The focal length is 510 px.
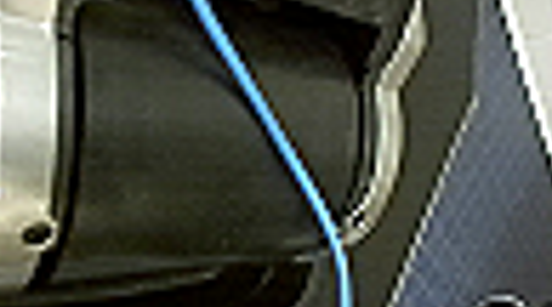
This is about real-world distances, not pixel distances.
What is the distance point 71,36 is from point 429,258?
0.95 meters

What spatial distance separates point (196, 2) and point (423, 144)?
29.7 cm

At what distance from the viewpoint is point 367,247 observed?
1.226 ft

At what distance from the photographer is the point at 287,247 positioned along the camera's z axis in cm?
22.0

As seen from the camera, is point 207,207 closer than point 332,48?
Yes

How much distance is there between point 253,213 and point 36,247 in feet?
0.25

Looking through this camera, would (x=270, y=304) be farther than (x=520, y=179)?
No

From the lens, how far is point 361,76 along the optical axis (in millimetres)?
220

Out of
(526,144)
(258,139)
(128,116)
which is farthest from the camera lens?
(526,144)

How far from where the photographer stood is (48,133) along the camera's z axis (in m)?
0.14

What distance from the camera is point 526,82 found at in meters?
1.17

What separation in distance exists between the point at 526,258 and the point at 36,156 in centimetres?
137.9

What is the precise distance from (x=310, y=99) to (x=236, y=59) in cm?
4.5

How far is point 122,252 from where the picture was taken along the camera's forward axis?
16.6cm

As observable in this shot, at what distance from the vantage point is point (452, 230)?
1040 millimetres

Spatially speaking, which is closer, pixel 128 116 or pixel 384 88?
pixel 128 116

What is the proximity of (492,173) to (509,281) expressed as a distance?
12.43 inches

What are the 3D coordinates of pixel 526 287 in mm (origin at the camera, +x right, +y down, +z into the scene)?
(659, 352, 1312)

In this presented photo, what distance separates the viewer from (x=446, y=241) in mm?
1031

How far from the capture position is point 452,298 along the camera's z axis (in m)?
1.07

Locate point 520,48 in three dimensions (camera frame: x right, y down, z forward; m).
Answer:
(0.522, -0.222, 1.123)

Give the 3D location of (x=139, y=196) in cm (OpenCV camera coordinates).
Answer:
(-4.3, 1.3, 15.9)

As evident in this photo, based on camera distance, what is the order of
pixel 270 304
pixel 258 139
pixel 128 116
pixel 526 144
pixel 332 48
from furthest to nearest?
pixel 526 144
pixel 270 304
pixel 332 48
pixel 258 139
pixel 128 116
